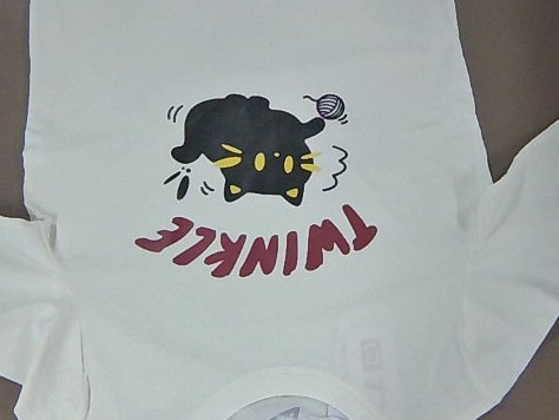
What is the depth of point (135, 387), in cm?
76.9
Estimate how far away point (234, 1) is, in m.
0.954
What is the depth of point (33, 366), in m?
0.756
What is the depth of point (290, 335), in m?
0.792
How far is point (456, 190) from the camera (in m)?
0.866
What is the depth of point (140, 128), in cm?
87.4
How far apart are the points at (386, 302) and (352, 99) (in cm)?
22.9
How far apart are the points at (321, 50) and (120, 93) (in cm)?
22.8
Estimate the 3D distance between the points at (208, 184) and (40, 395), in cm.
25.7
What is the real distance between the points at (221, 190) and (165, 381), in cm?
19.8
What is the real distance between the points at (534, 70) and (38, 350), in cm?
60.4
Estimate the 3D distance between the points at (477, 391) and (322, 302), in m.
0.169
